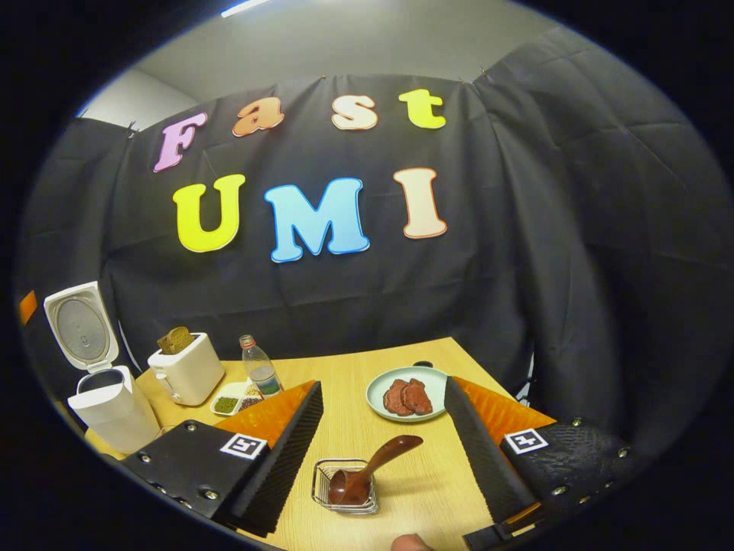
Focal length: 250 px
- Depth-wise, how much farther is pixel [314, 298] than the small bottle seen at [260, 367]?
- About 16.6in.
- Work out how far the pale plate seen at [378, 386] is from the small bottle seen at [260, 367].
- About 10.7in.
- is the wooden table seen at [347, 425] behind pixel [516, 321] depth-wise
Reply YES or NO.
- NO.
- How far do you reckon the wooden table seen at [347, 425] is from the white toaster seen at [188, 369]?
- About 17.3in.
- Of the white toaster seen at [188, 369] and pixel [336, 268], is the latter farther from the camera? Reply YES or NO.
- YES.
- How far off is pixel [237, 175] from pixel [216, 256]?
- About 14.3in.
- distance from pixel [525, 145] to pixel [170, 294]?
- About 62.3in.
